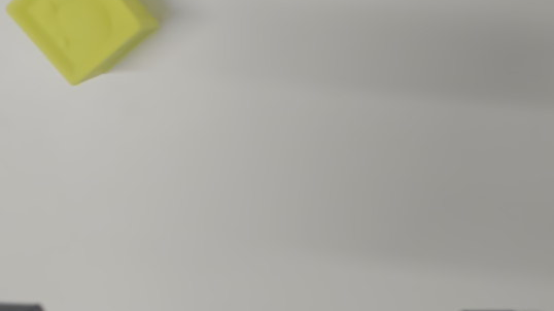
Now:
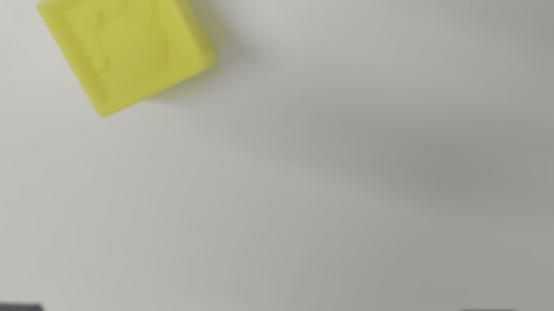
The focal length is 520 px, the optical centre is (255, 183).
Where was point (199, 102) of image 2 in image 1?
[155, 64]
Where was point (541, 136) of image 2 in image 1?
[442, 28]
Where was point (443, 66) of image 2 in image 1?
out of view
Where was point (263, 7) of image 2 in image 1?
out of view
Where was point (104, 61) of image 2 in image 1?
[64, 40]
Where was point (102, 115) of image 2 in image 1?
[73, 83]
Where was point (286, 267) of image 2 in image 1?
[259, 187]
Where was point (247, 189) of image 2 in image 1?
[211, 129]
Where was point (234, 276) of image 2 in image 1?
[218, 204]
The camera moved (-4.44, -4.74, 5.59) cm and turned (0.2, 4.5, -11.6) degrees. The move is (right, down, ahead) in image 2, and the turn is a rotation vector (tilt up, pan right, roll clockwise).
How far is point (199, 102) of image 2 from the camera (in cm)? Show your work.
Match in image 1: (155, 64)
Lens distortion: small
Corrected for the turn = (155, 64) rotated by (-0.2, -4.5, 11.6) degrees = (139, 42)
Disparity in x = 139 − 199 = -60 px
Pixels from centre = 139 − 255 = -116 px
Depth = (focal length × move right − pixels from centre × move ahead) ÷ disparity = (520 × (-4.44) − (-116) × 5.59) ÷ (-60) = (-2308.8 − (-648.44)) ÷ (-60) = -1660.36 ÷ (-60) = 27.7 cm
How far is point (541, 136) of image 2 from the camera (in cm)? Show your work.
Match in image 1: (442, 28)
Lens distortion: small
Corrected for the turn = (442, 28) rotated by (-0.2, -4.5, 11.6) degrees = (423, 70)
Disparity in x = 423 − 541 = -118 px
Pixels from centre = 423 − 255 = 168 px
Depth = (focal length × move right − pixels from centre × move ahead) ÷ disparity = (520 × (-4.44) − 168 × 5.59) ÷ (-118) = (-2308.8 − 939.12) ÷ (-118) = -3247.92 ÷ (-118) = 27.5 cm
